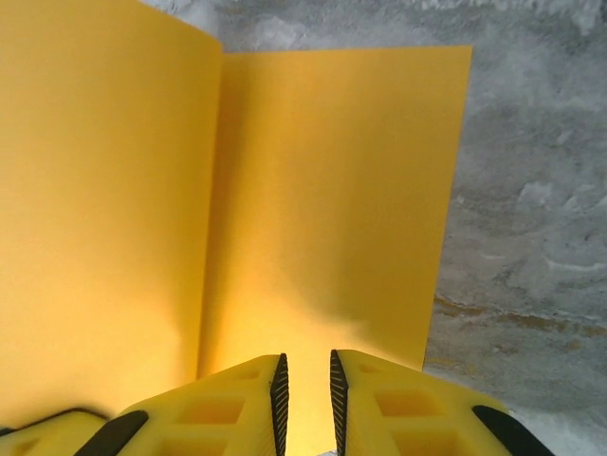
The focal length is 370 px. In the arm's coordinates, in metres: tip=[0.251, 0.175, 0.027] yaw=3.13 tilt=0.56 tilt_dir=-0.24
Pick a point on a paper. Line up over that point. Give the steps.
Paper: at (338, 140)
Going straight down, the gripper lands at: (333, 340)
Error right in the picture ≈ 0.001 m
Error up in the picture ≈ 0.055 m
Picture right, in the arm's axes = (cos(yaw), sin(yaw)) = (cos(3.13), sin(3.13)) = (-1.000, 0.012)
Picture up, in the arm's axes = (-sin(yaw), cos(yaw)) = (-0.012, -1.000)
Move = error right * picture right + error up * picture up = 0.001 * (-1.000, 0.012) + 0.055 * (-0.012, -1.000) = (-0.002, -0.055) m
New position = tip + move = (0.251, 0.175) + (-0.002, -0.055) = (0.249, 0.120) m
Length of the move = sqrt((-0.002)^2 + (-0.055)^2) = 0.055 m
Lined up already (within 0.02 m)? 0.055 >= 0.02, so no
